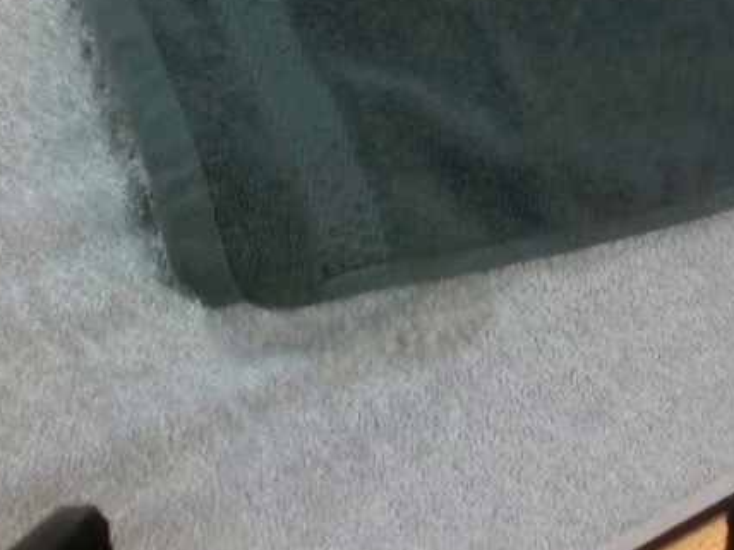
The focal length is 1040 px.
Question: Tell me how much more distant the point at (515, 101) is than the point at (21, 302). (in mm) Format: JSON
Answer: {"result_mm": 62}

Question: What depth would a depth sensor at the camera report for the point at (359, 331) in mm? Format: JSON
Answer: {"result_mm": 357}

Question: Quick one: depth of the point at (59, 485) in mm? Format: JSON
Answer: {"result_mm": 321}

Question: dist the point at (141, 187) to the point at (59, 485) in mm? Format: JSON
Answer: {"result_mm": 98}

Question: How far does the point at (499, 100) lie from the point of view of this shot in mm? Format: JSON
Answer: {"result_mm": 388}

